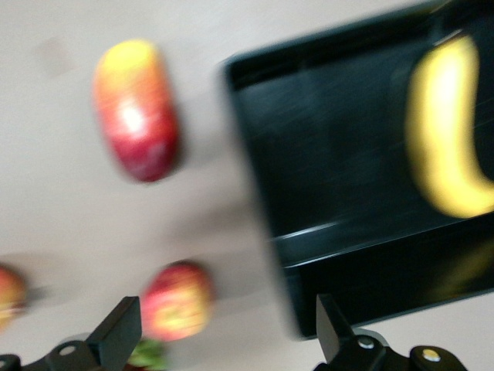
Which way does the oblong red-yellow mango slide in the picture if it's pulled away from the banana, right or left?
Left

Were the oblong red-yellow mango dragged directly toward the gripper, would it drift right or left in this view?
Right

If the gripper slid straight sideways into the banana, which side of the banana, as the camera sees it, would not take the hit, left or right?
Right

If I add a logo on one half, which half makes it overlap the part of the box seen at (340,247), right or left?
Right

